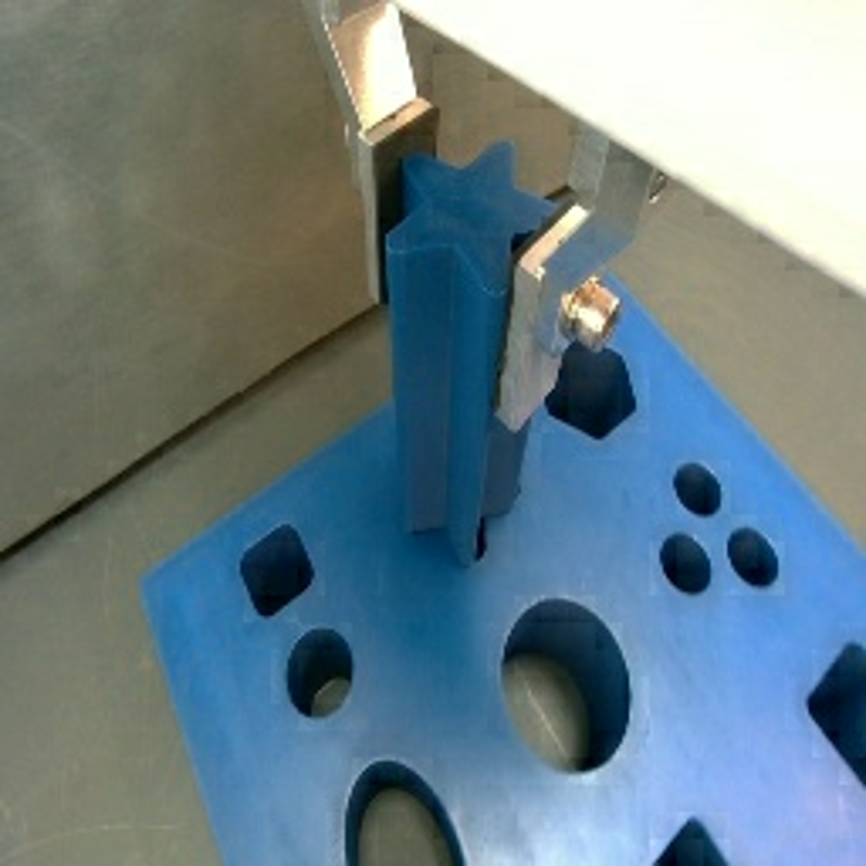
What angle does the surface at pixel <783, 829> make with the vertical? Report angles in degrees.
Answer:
90
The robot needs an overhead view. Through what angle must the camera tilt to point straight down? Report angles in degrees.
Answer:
35
